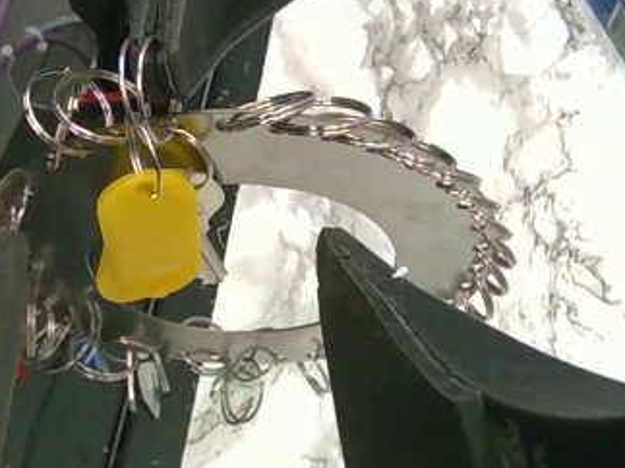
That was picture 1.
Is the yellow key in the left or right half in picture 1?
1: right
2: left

2

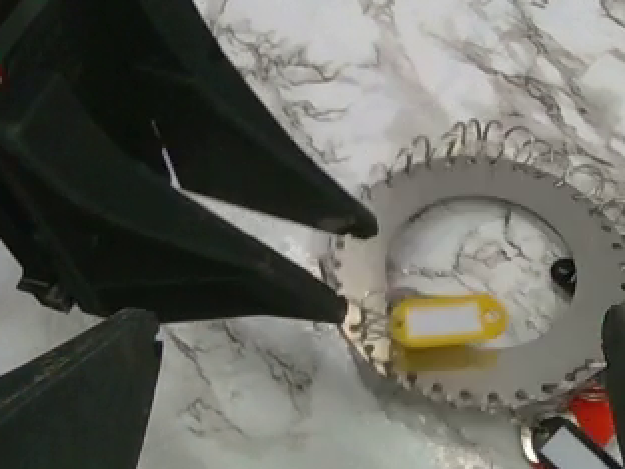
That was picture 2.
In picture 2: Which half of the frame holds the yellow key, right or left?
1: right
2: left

1

